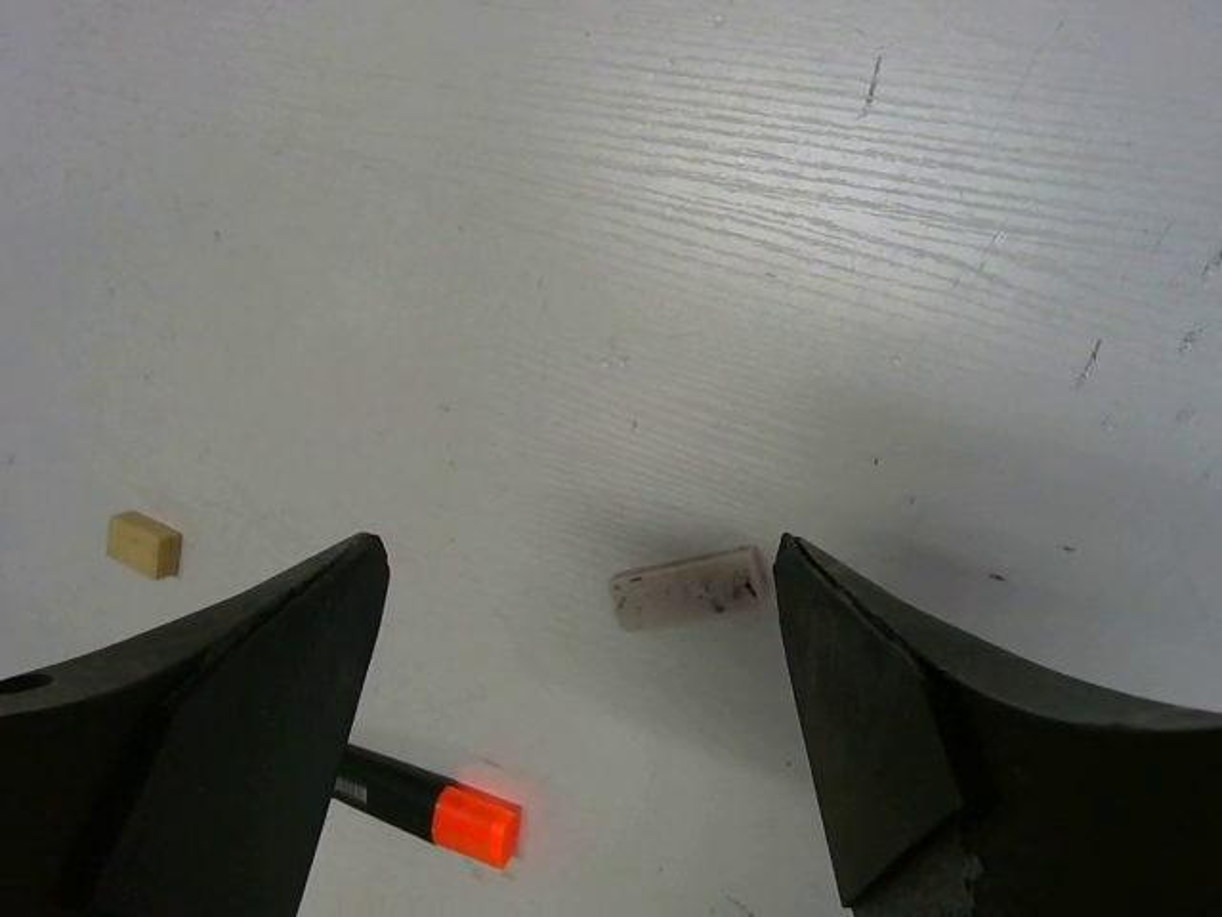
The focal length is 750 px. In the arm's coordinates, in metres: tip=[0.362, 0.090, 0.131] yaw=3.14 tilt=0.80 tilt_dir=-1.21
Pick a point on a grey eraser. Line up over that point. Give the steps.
Grey eraser: at (673, 593)
Spot straight below the gripper: (711, 469)
Gap right in the picture: about -0.010 m
Gap up in the picture: about -0.043 m
Picture right, in the arm's axes = (cos(yaw), sin(yaw)) = (cos(3.14), sin(3.14)) = (-1.000, 0.002)
Picture up, in the arm's axes = (-sin(yaw), cos(yaw)) = (-0.002, -1.000)
Move = gap right * picture right + gap up * picture up = -0.010 * (-1.000, 0.002) + (-0.043) * (-0.002, -1.000) = (0.010, 0.043) m
Goal = tip + move = (0.362, 0.090) + (0.010, 0.043) = (0.372, 0.133) m
Distance to move = sqrt(0.010^2 + 0.043^2) = 0.044 m
Lined up before the move (within 0.02 m)? 0.044 >= 0.02, so no
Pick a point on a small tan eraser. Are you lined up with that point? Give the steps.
Small tan eraser: at (146, 545)
Spot straight below the gripper: (711, 469)
Gap right in the picture: about -0.264 m
Gap up in the picture: about -0.049 m
Picture right, in the arm's axes = (cos(yaw), sin(yaw)) = (cos(3.14), sin(3.14)) = (-1.000, 0.002)
Picture up, in the arm's axes = (-sin(yaw), cos(yaw)) = (-0.002, -1.000)
Move = gap right * picture right + gap up * picture up = -0.264 * (-1.000, 0.002) + (-0.049) * (-0.002, -1.000) = (0.264, 0.048) m
Goal = tip + move = (0.362, 0.090) + (0.264, 0.048) = (0.626, 0.138) m
Distance to move = sqrt(0.264^2 + 0.048^2) = 0.268 m
Lined up (within 0.02 m)? 0.268 >= 0.02, so no
